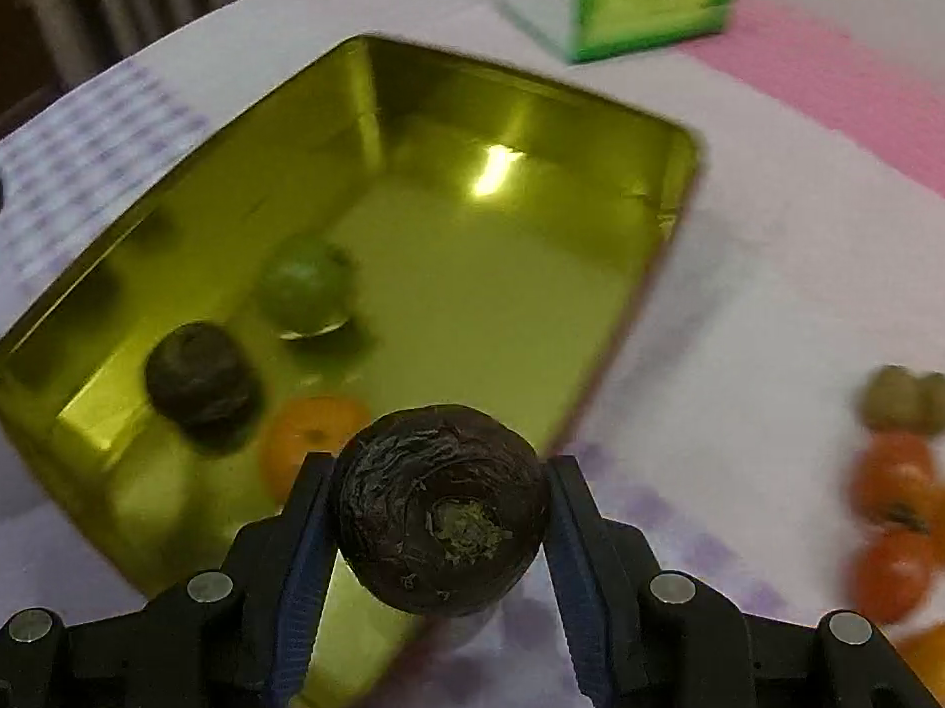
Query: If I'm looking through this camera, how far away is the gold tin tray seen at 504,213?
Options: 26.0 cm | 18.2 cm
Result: 26.0 cm
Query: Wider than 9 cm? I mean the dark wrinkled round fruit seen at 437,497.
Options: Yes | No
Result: No
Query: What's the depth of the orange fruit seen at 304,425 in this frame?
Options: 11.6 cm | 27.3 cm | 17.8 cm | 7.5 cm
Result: 17.8 cm
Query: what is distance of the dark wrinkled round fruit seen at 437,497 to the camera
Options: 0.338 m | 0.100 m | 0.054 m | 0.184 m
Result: 0.100 m
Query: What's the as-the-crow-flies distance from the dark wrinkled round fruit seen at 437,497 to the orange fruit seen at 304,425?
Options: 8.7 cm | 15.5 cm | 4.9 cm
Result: 8.7 cm
